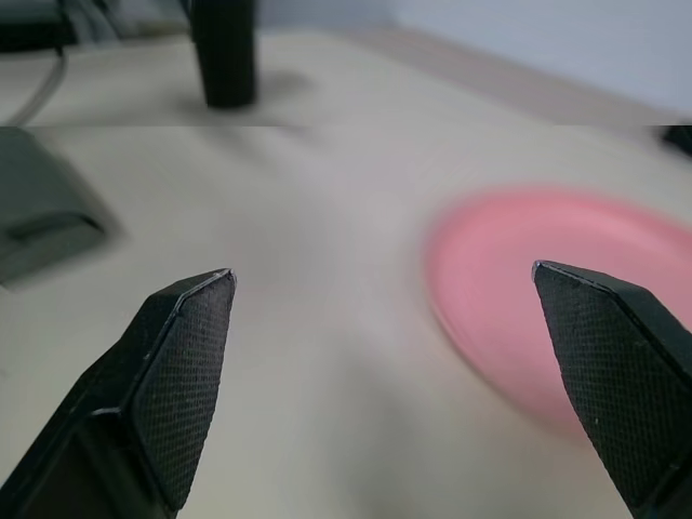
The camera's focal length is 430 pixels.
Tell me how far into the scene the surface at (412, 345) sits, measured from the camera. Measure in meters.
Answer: 0.229 m
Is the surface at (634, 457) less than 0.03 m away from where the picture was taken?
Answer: nope
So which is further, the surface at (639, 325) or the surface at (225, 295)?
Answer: the surface at (225, 295)
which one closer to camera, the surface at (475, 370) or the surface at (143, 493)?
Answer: the surface at (143, 493)
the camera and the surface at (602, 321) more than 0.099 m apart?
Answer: nope
